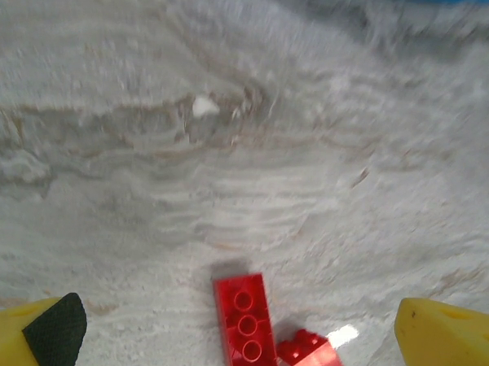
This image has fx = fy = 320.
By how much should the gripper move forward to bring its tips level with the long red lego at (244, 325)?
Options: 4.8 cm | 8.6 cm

8.6 cm

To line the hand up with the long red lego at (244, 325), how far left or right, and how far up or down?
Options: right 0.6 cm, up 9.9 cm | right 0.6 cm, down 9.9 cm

right 0.6 cm, down 9.9 cm

